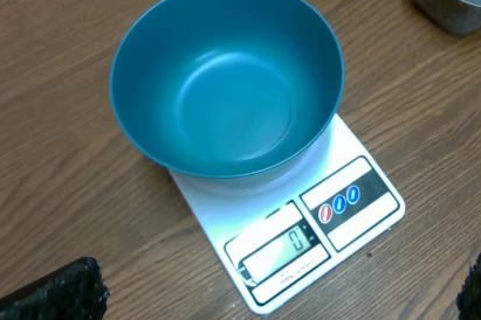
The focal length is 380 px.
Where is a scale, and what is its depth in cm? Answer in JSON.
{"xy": [290, 216], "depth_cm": 31.1}
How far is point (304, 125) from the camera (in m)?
0.317
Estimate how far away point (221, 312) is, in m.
0.299
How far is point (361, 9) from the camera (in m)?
0.427
